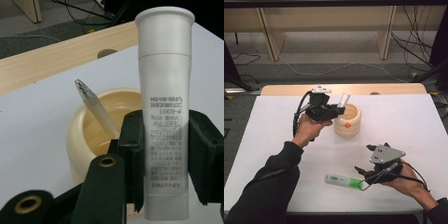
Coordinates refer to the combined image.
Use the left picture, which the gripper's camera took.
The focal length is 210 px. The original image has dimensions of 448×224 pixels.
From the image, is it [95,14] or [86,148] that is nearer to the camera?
[86,148]

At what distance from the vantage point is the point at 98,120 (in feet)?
0.603

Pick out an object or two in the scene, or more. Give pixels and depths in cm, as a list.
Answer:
- cream ringed holder (81,137): 16.6 cm
- upright white plastic tube (164,107): 8.6 cm

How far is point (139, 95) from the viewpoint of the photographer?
7.85 inches

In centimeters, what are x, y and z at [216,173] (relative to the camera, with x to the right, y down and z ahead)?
(3.7, 2.2, 7.0)

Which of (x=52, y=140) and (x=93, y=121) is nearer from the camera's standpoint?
(x=93, y=121)

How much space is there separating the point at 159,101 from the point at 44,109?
0.801 ft

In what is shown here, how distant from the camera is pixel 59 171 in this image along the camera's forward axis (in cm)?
25.2

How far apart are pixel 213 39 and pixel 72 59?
310 millimetres

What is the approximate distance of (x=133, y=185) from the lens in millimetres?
76

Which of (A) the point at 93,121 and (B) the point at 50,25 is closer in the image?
(A) the point at 93,121

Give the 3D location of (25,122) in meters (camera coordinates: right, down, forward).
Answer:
(-0.108, 0.013, 0.290)

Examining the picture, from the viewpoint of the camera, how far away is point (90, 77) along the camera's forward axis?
1.152ft

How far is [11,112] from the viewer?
0.981 feet

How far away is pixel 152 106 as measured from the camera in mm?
88

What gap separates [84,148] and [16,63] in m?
0.285

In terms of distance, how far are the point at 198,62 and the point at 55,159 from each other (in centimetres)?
31.1

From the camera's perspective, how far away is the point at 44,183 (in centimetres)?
24.3
